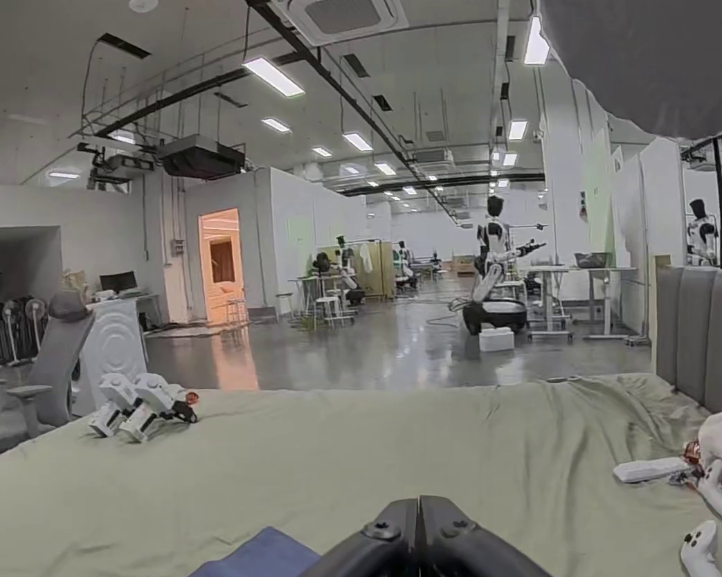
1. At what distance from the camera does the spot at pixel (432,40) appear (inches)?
237.2
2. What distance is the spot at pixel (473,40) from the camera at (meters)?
5.825
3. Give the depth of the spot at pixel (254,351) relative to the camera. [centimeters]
473.2
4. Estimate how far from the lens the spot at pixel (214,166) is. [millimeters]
7146
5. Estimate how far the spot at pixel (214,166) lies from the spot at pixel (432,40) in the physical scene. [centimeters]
457.3
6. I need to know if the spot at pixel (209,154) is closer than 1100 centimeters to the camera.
yes
